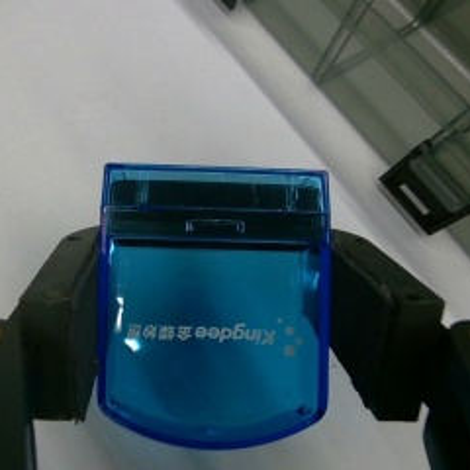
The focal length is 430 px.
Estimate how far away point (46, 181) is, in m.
0.15
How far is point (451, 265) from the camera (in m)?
0.15
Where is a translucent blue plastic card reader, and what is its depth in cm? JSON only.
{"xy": [214, 269], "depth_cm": 8.3}
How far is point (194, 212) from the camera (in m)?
0.09
